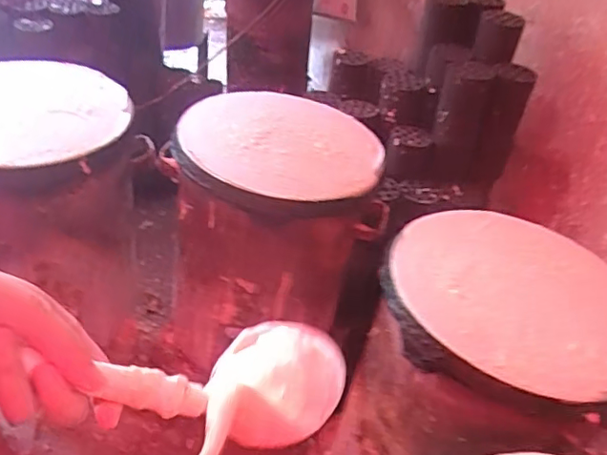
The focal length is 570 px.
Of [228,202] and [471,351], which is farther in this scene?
[228,202]

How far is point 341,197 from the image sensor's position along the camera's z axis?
948 mm

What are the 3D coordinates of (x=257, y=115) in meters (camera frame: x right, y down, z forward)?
(-0.090, -0.216, 1.089)

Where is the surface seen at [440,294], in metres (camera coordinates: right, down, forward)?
(0.189, 0.092, 0.792)

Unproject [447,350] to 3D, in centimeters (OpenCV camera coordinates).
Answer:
(18.2, 15.6, 72.6)

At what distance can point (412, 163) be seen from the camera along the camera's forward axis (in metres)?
1.34

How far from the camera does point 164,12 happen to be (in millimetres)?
1986

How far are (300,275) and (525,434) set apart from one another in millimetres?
419

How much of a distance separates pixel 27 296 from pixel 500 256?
2.407ft

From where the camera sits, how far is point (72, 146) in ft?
2.97

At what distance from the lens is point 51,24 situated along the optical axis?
1477mm

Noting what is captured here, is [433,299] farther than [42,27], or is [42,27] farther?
[42,27]

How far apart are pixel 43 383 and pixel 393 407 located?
0.64m

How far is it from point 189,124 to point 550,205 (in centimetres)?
99.2

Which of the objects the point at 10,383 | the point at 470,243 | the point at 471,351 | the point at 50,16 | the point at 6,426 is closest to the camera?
the point at 10,383

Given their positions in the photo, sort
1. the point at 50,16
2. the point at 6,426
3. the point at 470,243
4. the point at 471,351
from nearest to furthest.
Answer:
the point at 471,351 → the point at 470,243 → the point at 6,426 → the point at 50,16

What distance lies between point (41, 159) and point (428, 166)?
2.755 ft

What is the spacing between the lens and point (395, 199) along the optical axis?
1.34 m

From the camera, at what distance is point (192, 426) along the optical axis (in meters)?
1.38

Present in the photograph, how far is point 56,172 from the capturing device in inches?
35.65

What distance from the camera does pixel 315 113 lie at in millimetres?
1160

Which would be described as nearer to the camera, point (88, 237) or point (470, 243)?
point (470, 243)

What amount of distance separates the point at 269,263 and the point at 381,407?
11.63 inches
